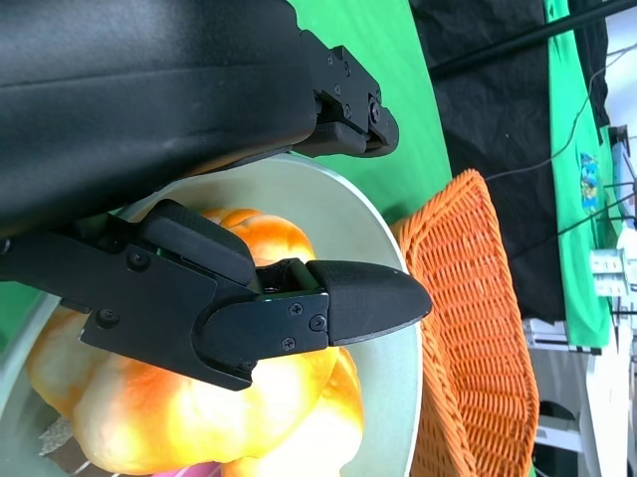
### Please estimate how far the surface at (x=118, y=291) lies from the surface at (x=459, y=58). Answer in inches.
33.2 inches or so.

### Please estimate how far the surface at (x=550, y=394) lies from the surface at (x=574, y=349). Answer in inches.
68.9 inches or so.

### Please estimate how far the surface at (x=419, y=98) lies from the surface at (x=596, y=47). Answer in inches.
32.9 inches or so.

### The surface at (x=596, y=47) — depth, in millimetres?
Roughly 980 millimetres from the viewpoint.

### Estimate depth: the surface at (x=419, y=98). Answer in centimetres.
About 47.0 centimetres from the camera.

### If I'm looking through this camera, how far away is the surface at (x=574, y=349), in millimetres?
Approximately 900 millimetres.

